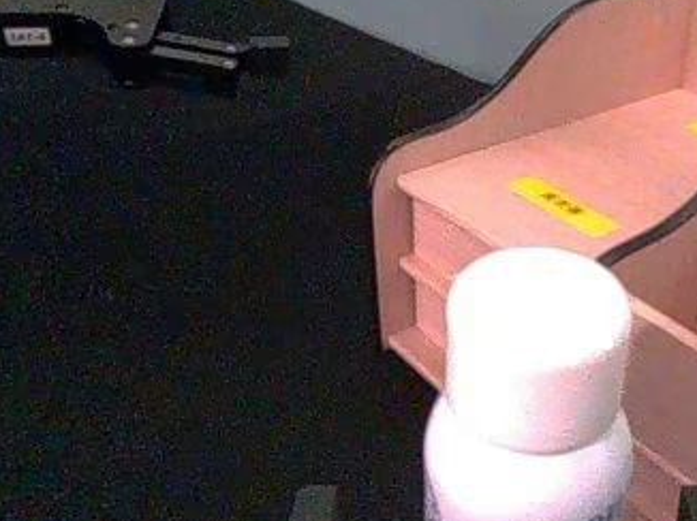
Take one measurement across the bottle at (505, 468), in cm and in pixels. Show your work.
True span ≈ 4.1 cm
Edges: (424, 468), (631, 468)
Span in pixels = 631 - 424 = 207 px
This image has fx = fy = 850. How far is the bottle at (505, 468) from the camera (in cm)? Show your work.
Depth = focal length · true span / span in pixels = 850 · 4.1 / 207 = 16.8 cm
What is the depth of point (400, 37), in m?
0.73
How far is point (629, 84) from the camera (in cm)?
39.8
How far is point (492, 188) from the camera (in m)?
0.33
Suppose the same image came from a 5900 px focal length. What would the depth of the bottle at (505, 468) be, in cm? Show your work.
Depth = focal length · true span / span in pixels = 5900 · 4.1 / 207 = 116.9 cm
